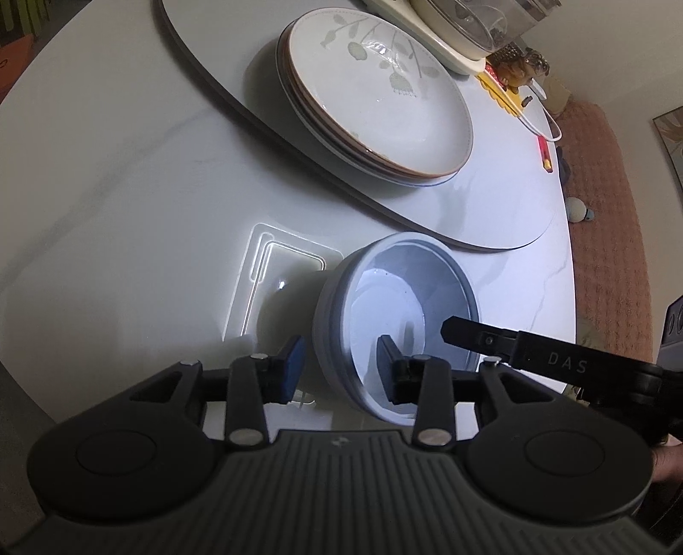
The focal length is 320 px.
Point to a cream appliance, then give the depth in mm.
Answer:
(444, 33), 321 mm

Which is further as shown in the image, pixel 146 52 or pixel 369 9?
pixel 369 9

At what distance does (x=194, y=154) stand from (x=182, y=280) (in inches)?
3.77

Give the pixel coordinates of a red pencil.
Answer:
[544, 155]

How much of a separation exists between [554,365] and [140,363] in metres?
0.238

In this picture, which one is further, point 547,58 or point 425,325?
point 547,58

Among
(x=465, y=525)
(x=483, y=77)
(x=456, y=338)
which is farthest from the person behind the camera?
(x=483, y=77)

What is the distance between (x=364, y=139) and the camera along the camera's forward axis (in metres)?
0.231

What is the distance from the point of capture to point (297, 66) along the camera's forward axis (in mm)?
181

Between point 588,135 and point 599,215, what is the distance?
1.764 feet

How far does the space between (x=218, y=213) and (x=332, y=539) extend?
0.215 meters

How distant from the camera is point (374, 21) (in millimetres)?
242

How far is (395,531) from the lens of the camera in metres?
0.037

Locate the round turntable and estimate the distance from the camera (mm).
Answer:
(490, 222), 339 mm

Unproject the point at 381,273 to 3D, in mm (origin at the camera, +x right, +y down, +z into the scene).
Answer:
(27, 2, 210)

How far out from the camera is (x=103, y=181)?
0.177m

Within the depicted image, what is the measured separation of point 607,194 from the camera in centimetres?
120.6

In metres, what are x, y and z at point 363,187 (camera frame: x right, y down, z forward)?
(0.019, -0.067, 0.255)

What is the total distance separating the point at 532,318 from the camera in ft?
1.286

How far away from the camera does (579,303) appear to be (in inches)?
46.09
